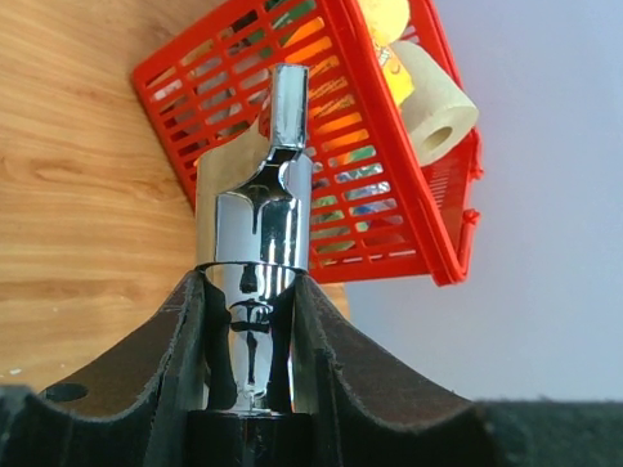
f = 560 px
Compute the depth of the surface at (39, 146) in camera coordinates.
Answer: 412 millimetres
Compute the depth of the surface at (45, 255) in camera coordinates.
Answer: 393 millimetres
Compute the depth of the surface at (14, 130) in camera coordinates.
Answer: 393 millimetres
Compute the depth of the surface at (617, 274) in camera coordinates.
Answer: 782 millimetres
